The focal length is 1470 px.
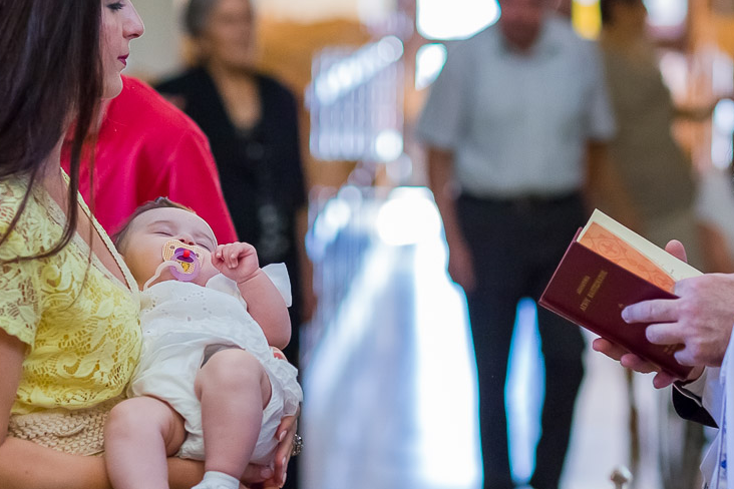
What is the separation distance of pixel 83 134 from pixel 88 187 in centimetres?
60

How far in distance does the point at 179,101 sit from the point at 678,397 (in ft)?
9.06

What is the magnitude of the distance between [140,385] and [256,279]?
1.09ft

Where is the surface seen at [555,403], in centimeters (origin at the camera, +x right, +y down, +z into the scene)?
(69, 58, 541)

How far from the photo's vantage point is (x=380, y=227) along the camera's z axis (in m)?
13.0

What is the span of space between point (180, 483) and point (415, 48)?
49.8ft

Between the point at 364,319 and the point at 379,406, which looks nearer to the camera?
the point at 379,406

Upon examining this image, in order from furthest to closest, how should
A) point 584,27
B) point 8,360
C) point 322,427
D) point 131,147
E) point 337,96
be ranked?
point 584,27 > point 337,96 > point 322,427 > point 131,147 > point 8,360

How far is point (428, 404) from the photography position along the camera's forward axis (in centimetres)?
742

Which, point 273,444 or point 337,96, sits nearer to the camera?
point 273,444

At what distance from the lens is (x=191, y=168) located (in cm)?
243

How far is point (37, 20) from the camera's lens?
171 centimetres

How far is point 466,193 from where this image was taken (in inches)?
214

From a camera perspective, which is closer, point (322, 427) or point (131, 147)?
point (131, 147)

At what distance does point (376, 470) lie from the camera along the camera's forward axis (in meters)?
6.28

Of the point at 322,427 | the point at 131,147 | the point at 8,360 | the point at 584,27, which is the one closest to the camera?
the point at 8,360

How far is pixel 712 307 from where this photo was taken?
202 centimetres

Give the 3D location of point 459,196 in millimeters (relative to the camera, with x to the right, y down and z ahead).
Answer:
(346, -178, 5490)

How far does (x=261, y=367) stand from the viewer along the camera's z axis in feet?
6.18

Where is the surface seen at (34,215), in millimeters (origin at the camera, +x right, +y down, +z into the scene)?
(-387, -33, 1730)

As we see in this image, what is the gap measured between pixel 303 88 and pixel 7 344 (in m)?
6.50

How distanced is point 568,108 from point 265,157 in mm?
1205

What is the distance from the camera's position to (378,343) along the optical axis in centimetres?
886
